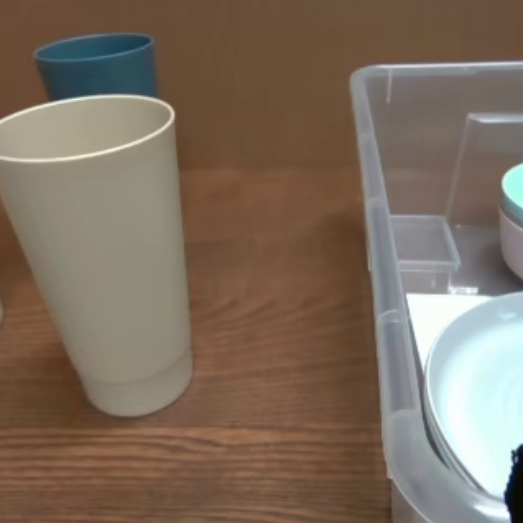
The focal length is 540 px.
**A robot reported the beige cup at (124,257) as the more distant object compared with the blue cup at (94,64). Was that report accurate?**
no

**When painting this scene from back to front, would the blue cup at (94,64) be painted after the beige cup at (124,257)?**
no

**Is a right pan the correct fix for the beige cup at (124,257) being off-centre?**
no

